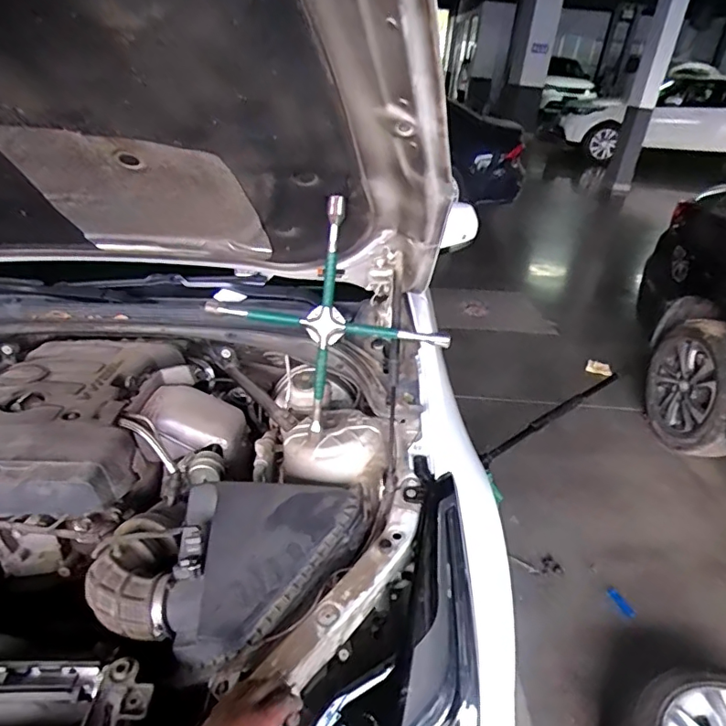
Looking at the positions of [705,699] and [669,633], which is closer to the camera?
[705,699]

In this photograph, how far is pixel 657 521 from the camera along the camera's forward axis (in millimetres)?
2017

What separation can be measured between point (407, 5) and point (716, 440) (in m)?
2.520

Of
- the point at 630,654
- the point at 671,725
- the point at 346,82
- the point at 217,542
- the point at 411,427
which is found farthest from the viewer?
the point at 630,654

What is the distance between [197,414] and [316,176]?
615 mm

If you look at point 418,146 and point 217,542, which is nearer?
point 418,146

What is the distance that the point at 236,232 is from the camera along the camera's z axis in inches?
40.62

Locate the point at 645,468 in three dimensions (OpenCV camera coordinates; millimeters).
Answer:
(1197, 448, 2195)

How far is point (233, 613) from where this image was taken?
0.754 metres

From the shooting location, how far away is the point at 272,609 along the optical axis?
76.7 centimetres

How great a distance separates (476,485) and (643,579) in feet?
4.047

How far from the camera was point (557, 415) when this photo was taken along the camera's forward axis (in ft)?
8.380

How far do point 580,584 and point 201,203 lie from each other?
1760mm

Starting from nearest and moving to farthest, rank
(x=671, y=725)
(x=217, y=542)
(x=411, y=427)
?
(x=217, y=542)
(x=411, y=427)
(x=671, y=725)

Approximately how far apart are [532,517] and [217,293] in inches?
58.97

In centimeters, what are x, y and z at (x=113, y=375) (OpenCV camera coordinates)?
(-55.5, 2.7, 115.1)

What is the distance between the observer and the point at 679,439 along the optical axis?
8.313 feet

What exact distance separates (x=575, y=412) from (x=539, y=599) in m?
1.073

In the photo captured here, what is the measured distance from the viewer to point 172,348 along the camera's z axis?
1.295 m

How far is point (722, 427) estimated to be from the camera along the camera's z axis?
2.279 metres

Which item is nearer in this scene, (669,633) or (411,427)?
(411,427)

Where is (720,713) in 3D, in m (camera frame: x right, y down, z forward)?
(0.918, 0.901, 1.329)

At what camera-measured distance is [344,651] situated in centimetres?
75.1
